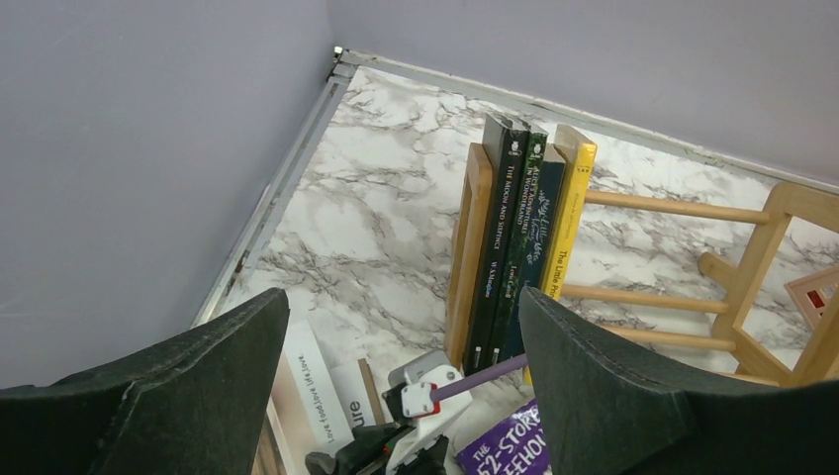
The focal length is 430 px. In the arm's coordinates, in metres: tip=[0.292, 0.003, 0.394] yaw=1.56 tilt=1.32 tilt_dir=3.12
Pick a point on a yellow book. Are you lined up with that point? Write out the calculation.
Yellow book: pixel (578, 148)
Spot straight below the gripper: (392, 402)
Gap right in the picture ~ 0.127 m
Gap up in the picture ~ 0.147 m
Picture right, in the arm's axes = (cos(yaw), sin(yaw)) = (cos(1.56), sin(1.56)) = (0.011, 1.000)
Picture up, in the arm's axes = (-sin(yaw), cos(yaw)) = (-1.000, 0.011)
Move = gap right * picture right + gap up * picture up = 0.127 * (0.011, 1.000) + 0.147 * (-1.000, 0.011) = (-0.146, 0.129) m
Goal = tip + move = (0.292, 0.003) + (-0.146, 0.129) = (0.146, 0.132) m
Length of the move = sqrt((-0.146)**2 + 0.129**2) = 0.195 m
Lined up (within 0.02 m)? 0.195 >= 0.02, so no
